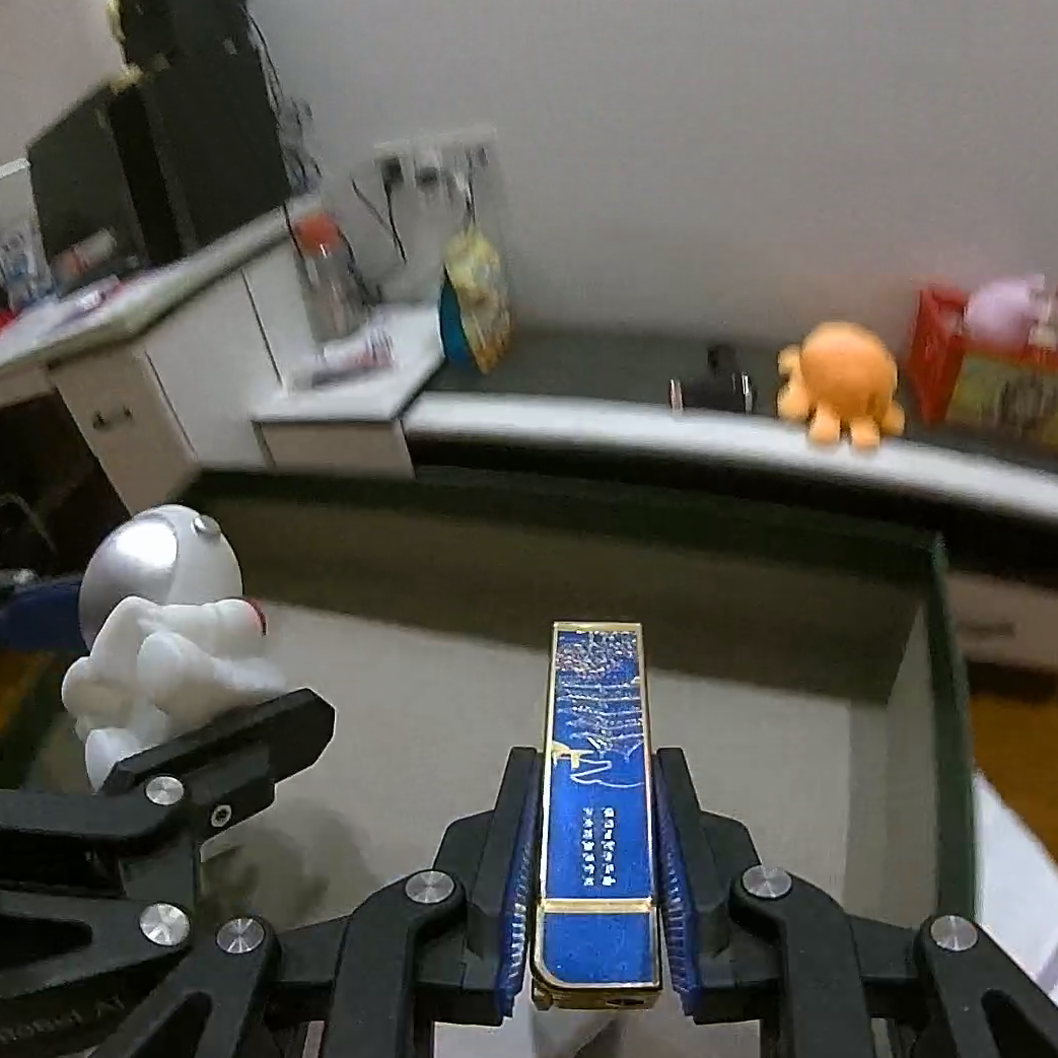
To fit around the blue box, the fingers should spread 0.019 m.
